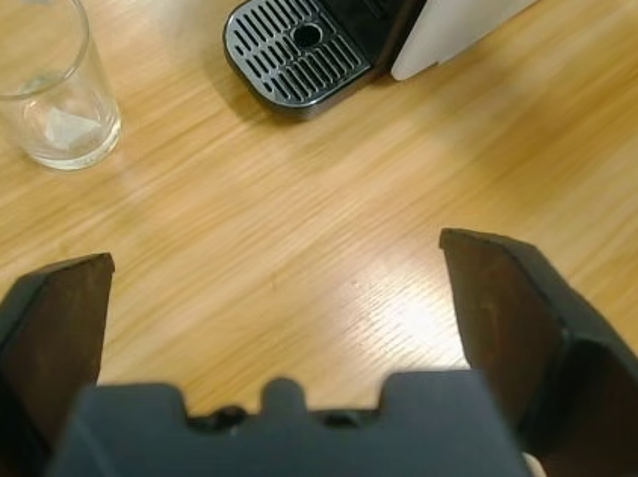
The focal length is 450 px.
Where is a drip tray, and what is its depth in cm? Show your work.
Pixel: (288, 49)
Endpoints: (251, 0), (331, 102)
Size in the image = sqrt((331 - 251)^2 + (102 - 0)^2) = 130 px
Real size: about 8.6 cm
Depth = focal length * real size / size in the image = 450 * 8.6 / 130 = 29.8 cm
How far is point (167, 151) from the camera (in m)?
0.296
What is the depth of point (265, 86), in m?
0.287
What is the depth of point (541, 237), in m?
0.314
